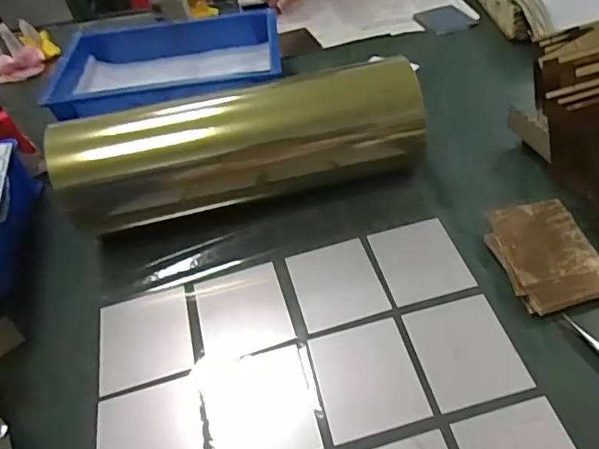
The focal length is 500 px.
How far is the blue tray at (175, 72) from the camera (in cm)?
71.4
